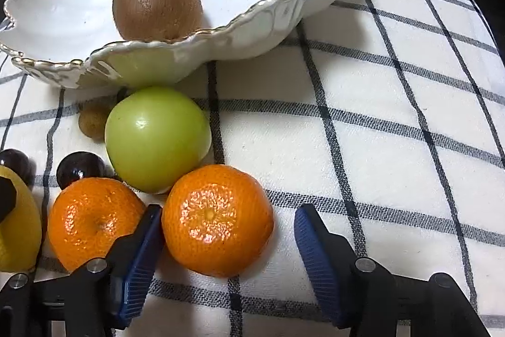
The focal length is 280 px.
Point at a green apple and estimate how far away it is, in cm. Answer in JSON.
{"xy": [157, 139], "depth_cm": 11.0}
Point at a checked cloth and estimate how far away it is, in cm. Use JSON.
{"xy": [387, 140], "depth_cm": 13.4}
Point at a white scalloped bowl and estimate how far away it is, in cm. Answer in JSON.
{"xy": [79, 2], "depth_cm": 22.1}
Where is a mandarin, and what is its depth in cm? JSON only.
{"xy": [217, 220], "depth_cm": 9.7}
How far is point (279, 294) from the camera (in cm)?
10.9
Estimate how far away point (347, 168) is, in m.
0.13
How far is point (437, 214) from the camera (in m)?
0.11
